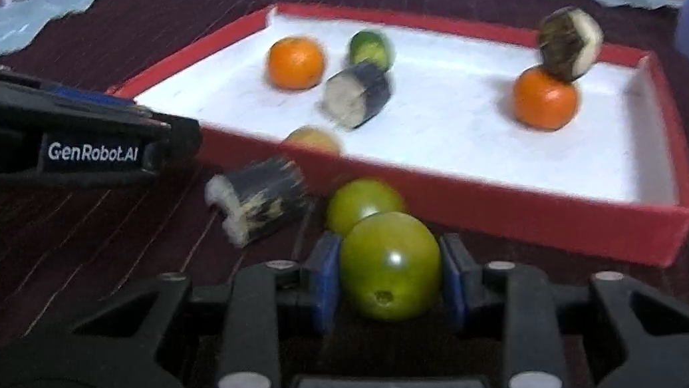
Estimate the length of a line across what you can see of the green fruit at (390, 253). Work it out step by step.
Physical span ≈ 2.9 cm
Opposite edges: (390, 212), (390, 321)
Apparent span = 321 - 212 = 109 px
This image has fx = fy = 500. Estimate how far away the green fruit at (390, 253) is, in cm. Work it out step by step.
Distance = focal length * physical span / apparent span = 500 * 2.9 / 109 = 13.3 cm
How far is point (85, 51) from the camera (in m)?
0.428
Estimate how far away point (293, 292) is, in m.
0.094
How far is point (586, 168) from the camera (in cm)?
25.4
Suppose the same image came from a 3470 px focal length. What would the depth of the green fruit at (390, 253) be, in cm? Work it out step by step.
Distance = focal length * physical span / apparent span = 3470 * 2.9 / 109 = 92.3 cm
